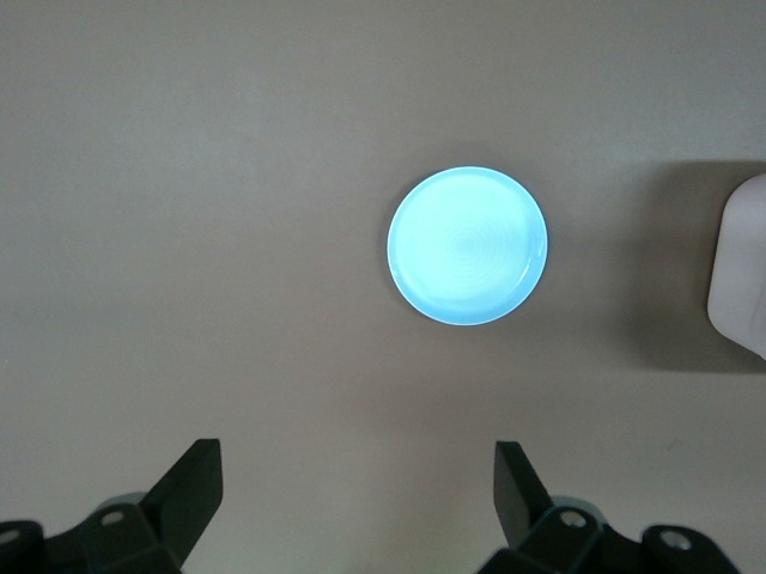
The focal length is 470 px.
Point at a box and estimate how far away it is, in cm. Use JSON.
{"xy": [742, 268], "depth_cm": 48.5}
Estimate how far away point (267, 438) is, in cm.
62.1
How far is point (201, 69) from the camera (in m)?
0.525
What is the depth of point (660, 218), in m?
0.546
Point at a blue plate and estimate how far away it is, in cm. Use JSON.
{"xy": [469, 246], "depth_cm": 55.5}
